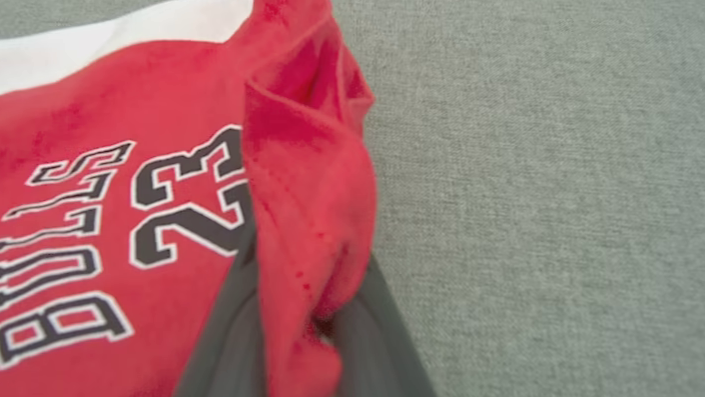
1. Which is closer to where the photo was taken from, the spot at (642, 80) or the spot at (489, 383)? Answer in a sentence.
The spot at (489, 383) is closer to the camera.
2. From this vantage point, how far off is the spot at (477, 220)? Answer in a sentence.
That's 15.1 centimetres.
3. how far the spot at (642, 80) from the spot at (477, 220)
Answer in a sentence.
I get 9.3 centimetres.
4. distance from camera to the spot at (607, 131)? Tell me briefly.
17.5 centimetres from the camera.
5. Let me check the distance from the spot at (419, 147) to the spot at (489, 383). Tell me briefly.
7.1 centimetres
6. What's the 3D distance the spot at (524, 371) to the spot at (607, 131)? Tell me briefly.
About 8.9 centimetres.
